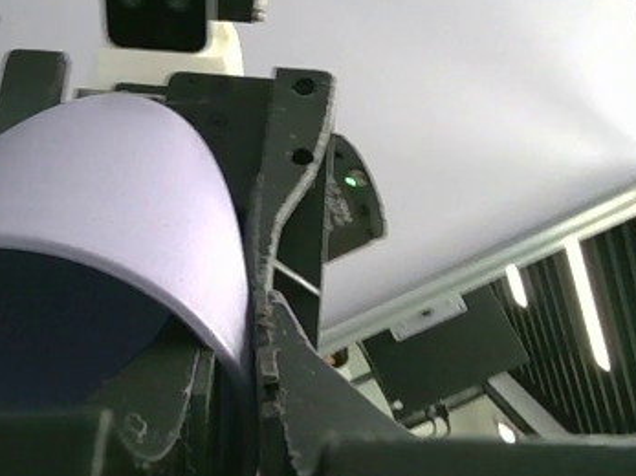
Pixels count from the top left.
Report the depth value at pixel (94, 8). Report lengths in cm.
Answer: 72.4 cm
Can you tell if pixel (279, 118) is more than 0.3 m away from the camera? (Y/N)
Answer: N
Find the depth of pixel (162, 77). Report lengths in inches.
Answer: 10.8 in
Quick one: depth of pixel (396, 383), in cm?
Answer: 109.5 cm
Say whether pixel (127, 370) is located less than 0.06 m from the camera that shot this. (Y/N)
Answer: N
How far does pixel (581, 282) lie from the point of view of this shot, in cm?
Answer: 419.3 cm
